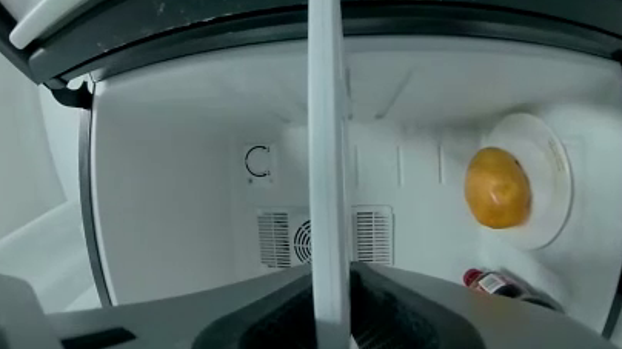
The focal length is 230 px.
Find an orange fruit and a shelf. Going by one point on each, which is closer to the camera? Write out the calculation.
Orange fruit: pixel (499, 189), depth ≈ 21.8 cm
Shelf: pixel (325, 220), depth ≈ 7.2 cm
Depths: 7.2 < 21.8
Answer: shelf
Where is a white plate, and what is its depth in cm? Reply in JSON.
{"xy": [548, 172], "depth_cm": 19.0}
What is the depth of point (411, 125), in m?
0.326
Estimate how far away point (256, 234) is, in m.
0.330
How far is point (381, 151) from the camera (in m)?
0.329
